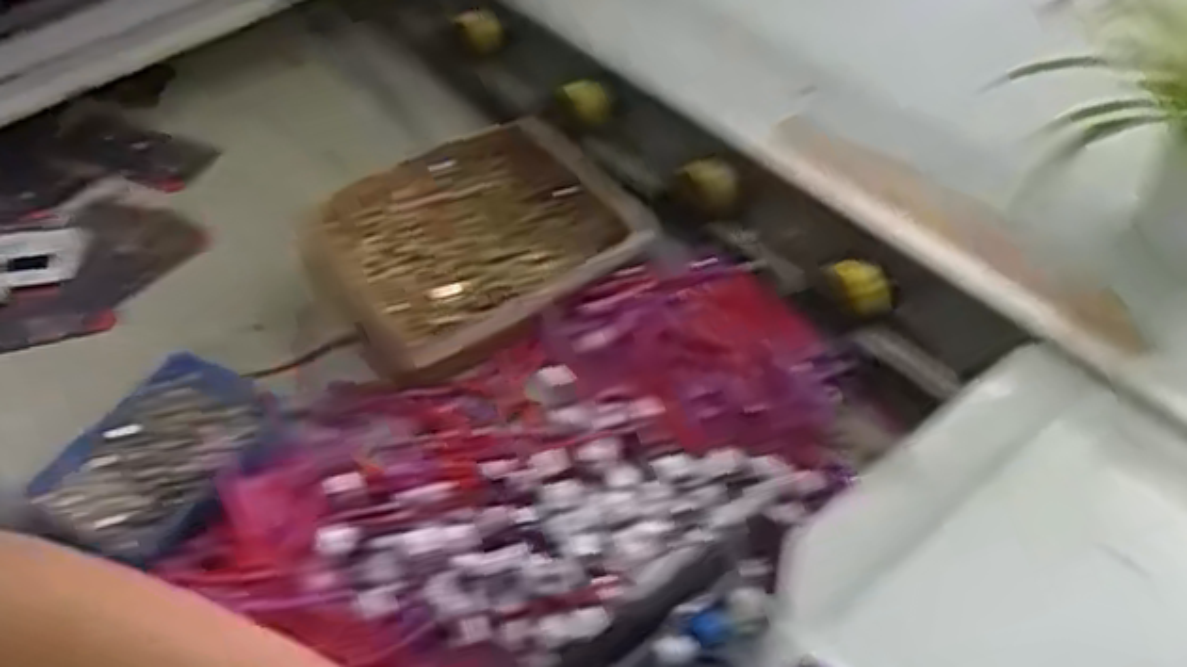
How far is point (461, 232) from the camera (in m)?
0.918
